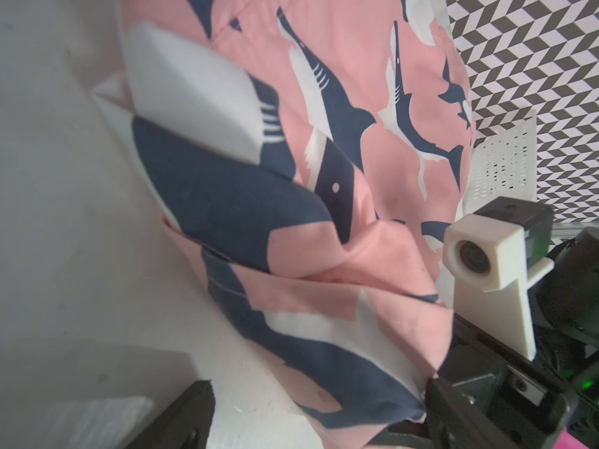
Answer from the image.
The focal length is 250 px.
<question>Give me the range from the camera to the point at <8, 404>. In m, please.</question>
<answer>It's about 0.062 m away.</answer>
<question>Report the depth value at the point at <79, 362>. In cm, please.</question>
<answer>I'd say 7.3 cm.</answer>
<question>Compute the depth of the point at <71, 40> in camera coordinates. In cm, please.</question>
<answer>Depth: 7.2 cm.</answer>
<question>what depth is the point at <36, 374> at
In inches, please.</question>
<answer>Estimated at 2.6 in.</answer>
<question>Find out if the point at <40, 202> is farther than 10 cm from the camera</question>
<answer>no</answer>
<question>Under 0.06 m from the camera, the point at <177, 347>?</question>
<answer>no</answer>
